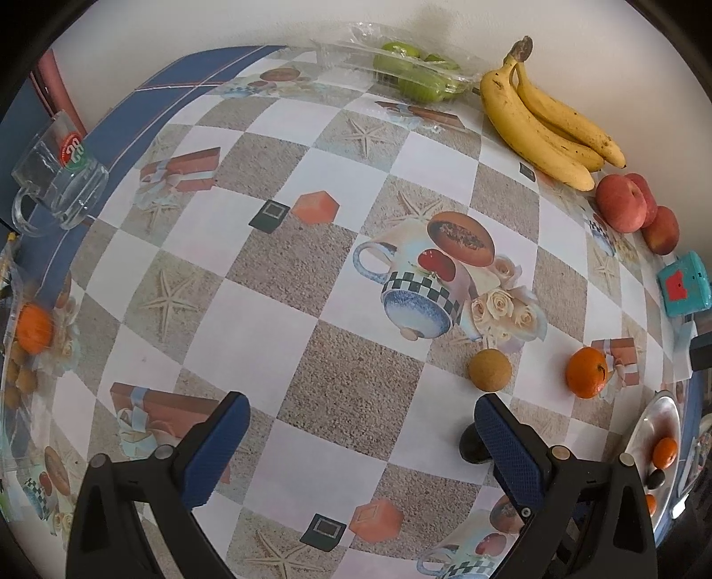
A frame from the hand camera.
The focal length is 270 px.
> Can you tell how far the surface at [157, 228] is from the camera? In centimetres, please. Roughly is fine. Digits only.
16
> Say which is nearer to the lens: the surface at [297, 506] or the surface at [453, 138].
surface at [297, 506]
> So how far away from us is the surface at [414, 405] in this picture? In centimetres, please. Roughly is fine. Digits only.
15
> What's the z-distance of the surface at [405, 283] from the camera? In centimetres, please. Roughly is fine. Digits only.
17
